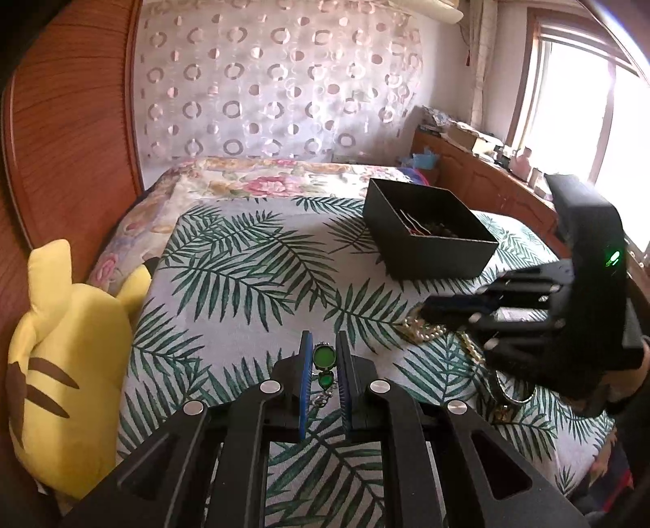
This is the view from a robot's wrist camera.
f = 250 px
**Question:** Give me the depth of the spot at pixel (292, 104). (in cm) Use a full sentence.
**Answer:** The distance between the lens and the spot at pixel (292, 104) is 158.7 centimeters.

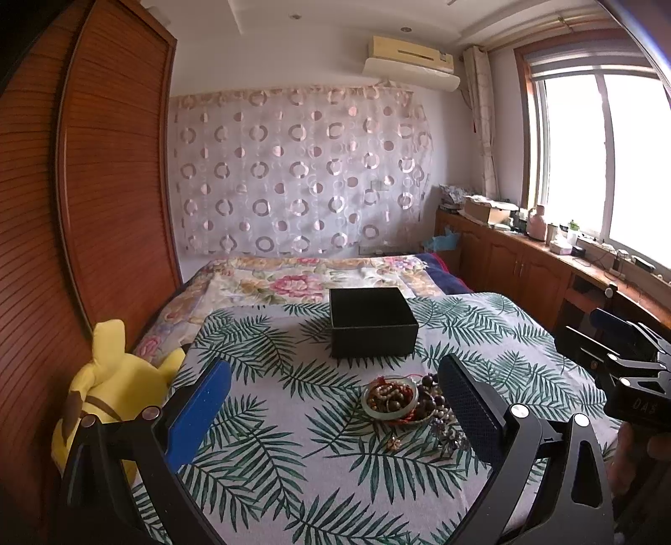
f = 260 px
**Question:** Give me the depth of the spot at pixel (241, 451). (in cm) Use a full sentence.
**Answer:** The distance between the lens and the spot at pixel (241, 451) is 22.8 centimeters.

